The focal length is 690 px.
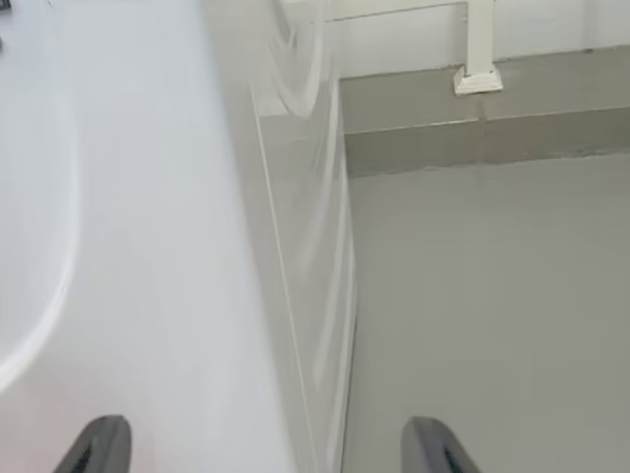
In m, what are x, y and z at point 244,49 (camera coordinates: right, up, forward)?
(-0.033, 0.084, 0.322)

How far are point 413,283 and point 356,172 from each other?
30.0 centimetres

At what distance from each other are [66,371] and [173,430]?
0.232 ft

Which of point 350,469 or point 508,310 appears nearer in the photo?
point 350,469

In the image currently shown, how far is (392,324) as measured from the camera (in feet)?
2.56

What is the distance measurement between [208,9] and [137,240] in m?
0.11

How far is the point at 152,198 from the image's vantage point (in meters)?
0.31

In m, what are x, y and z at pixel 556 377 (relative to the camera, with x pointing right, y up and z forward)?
(0.232, -0.137, 0.677)

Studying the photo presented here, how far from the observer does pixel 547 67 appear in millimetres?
1183

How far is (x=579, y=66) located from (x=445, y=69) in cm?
20.4

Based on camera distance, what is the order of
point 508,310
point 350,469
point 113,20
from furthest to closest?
point 508,310 > point 350,469 > point 113,20

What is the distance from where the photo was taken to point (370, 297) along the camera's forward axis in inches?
32.45

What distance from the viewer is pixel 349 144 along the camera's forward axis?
1.07m

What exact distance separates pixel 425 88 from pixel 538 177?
0.835 ft

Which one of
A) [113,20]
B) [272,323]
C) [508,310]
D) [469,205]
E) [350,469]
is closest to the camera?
[113,20]

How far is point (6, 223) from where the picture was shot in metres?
0.34

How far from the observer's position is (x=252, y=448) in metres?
0.39

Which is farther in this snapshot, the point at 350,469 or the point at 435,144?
the point at 435,144

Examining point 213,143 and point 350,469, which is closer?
point 213,143

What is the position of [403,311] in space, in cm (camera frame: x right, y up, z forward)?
(10.0, -8.8, 79.8)

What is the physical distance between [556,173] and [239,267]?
2.588 ft

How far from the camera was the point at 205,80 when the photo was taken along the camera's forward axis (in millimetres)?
277

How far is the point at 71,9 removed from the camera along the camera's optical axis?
10.50 inches
